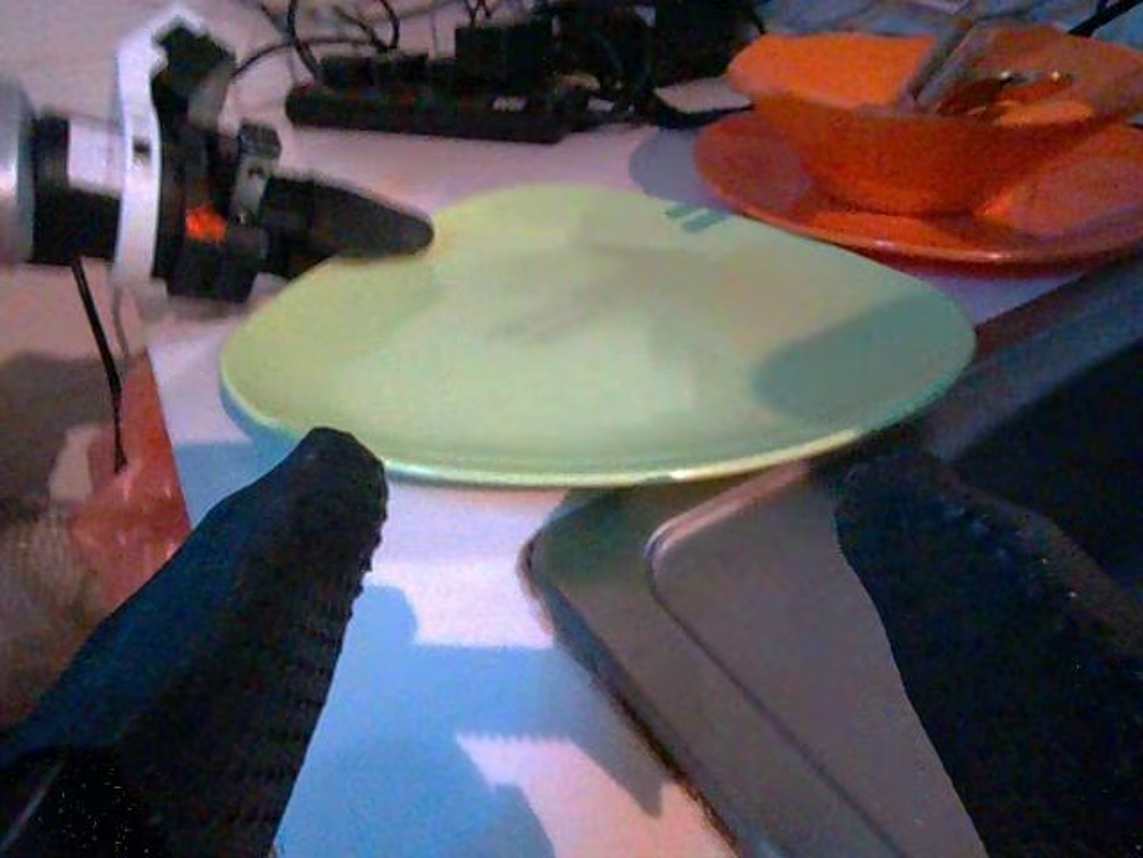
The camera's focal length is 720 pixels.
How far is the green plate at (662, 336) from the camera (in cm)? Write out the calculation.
Physical size ≈ 24.2 cm
Edge pixels: (233, 336), (972, 336)
Size in pixels = 972 - 233 = 739 px
Distance = focal length * physical size / size in pixels = 720 * 24.2 / 739 = 23.6 cm
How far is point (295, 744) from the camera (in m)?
0.072
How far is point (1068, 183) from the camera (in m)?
0.322
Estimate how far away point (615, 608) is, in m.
0.159
